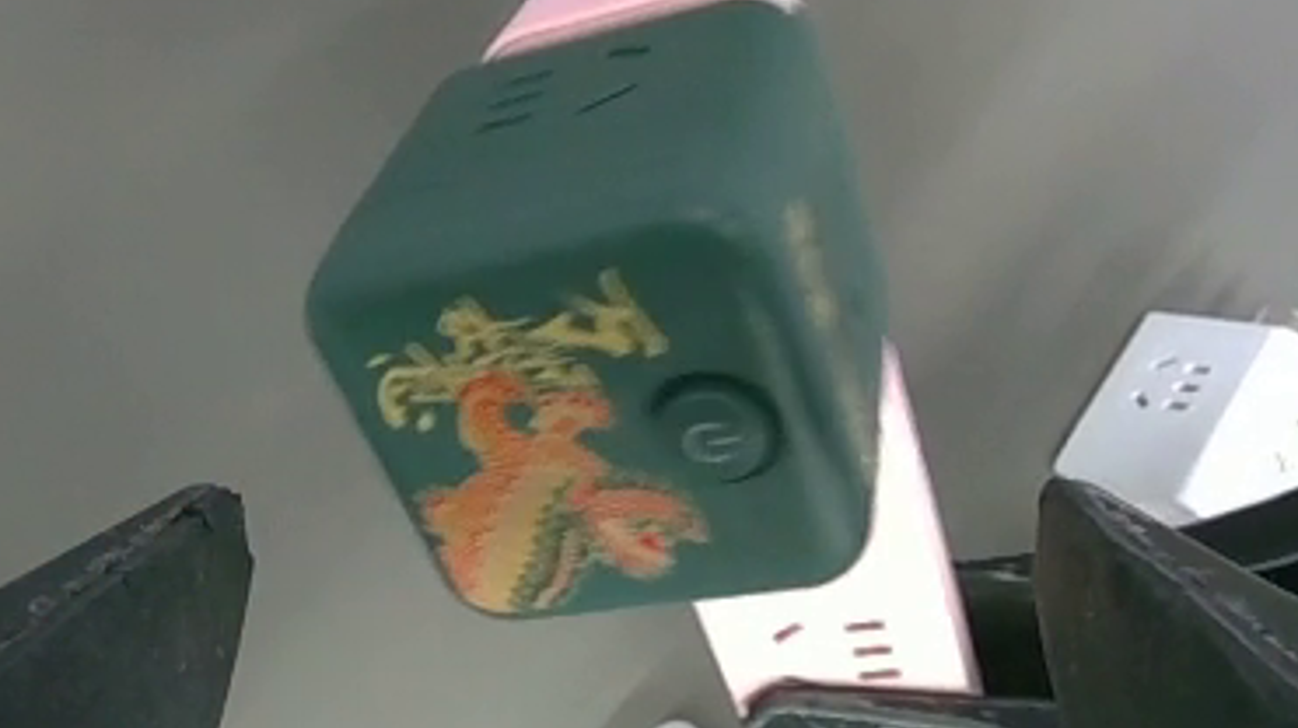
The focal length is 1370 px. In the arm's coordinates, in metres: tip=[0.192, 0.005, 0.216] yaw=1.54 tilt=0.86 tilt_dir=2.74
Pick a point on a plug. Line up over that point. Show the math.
Plug: at (1219, 414)
Going straight down, the gripper lands at: (613, 502)
Offset right in the picture ≈ 0.236 m
Offset up in the picture ≈ -0.023 m (measured in the arm's xy plane; from this camera angle, the point appears above the landing spot)
Picture right, in the arm's axes = (cos(yaw), sin(yaw)) = (cos(1.54), sin(1.54)) = (0.031, 1.000)
Picture up, in the arm's axes = (-sin(yaw), cos(yaw)) = (-1.000, 0.031)
Move = offset right × picture right + offset up × picture up = 0.236 × (0.031, 1.000) + (-0.023) × (-1.000, 0.031) = (0.030, 0.235) m
Target = tip + move = (0.192, 0.005) + (0.030, 0.235) = (0.222, 0.240) m
Distance to move = √(0.030² + 0.235²) = 0.237 m
Lined up to begin with (within 0.02 m)? 0.237 ≥ 0.02, so no
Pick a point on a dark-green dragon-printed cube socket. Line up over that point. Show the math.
Dark-green dragon-printed cube socket: at (596, 320)
Going straight down, the gripper lands at: (613, 502)
Offset right in the picture ≈ -0.005 m
Offset up in the picture ≈ 0.022 m
Picture right, in the arm's axes = (cos(yaw), sin(yaw)) = (cos(1.54), sin(1.54)) = (0.031, 1.000)
Picture up, in the arm's axes = (-sin(yaw), cos(yaw)) = (-1.000, 0.031)
Move = offset right × picture right + offset up × picture up = -0.005 × (0.031, 1.000) + 0.022 × (-1.000, 0.031) = (-0.022, -0.004) m
Target = tip + move = (0.192, 0.005) + (-0.022, -0.004) = (0.170, 0.001) m
Distance to move = √((-0.022)² + (-0.004)²) = 0.022 m
Lined up to begin with (within 0.02 m)? 0.022 ≥ 0.02, so no
